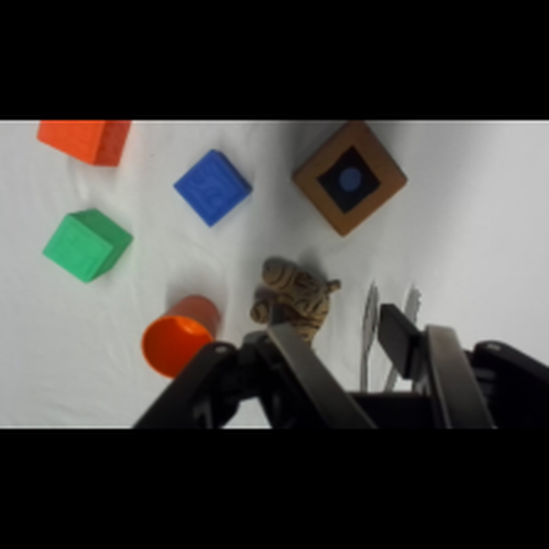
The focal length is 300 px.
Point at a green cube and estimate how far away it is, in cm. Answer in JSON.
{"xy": [89, 243], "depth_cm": 32.2}
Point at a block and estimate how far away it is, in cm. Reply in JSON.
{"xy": [349, 177], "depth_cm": 31.3}
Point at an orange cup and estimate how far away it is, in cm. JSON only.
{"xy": [175, 339], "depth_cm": 38.2}
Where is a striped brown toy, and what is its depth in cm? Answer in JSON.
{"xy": [305, 297], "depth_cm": 32.4}
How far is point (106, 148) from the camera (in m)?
0.308
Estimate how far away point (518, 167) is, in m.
0.345
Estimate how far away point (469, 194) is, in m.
0.354
